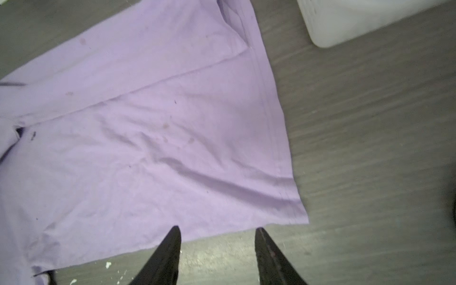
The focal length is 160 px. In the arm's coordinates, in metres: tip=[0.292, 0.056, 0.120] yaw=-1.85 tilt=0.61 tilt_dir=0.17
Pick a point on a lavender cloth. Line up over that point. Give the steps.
Lavender cloth: pixel (152, 144)
Where the gripper would land: (242, 193)
Offset right in the image ≈ -0.128 m
Offset up in the image ≈ 0.061 m
Image right, in the arm's axes = (cos(yaw), sin(yaw)) = (cos(-1.85), sin(-1.85)) = (-0.276, -0.961)
Image up, in the arm's axes = (-sin(yaw), cos(yaw)) = (0.961, -0.276)
Move = offset right * image right + offset up * image up = -0.128 * (-0.276, -0.961) + 0.061 * (0.961, -0.276) = (0.094, 0.106) m
Goal = tip + move = (0.292, 0.056) + (0.094, 0.106) = (0.386, 0.162) m
Length of the move = sqrt(0.094^2 + 0.106^2) = 0.142 m
Lined up already (within 0.02 m)? 0.142 >= 0.02, so no
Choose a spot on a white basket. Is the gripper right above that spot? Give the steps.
White basket: pixel (338, 20)
Where the gripper would land: (242, 193)
Offset right in the image ≈ 0.088 m
Offset up in the image ≈ 0.146 m
Image right, in the arm's axes = (cos(yaw), sin(yaw)) = (cos(-1.85), sin(-1.85)) = (-0.276, -0.961)
Image up, in the arm's axes = (-sin(yaw), cos(yaw)) = (0.961, -0.276)
Move = offset right * image right + offset up * image up = 0.088 * (-0.276, -0.961) + 0.146 * (0.961, -0.276) = (0.116, -0.125) m
Goal = tip + move = (0.292, 0.056) + (0.116, -0.125) = (0.408, -0.069) m
Length of the move = sqrt(0.116^2 + (-0.125)^2) = 0.171 m
Lined up (within 0.02 m)? 0.171 >= 0.02, so no
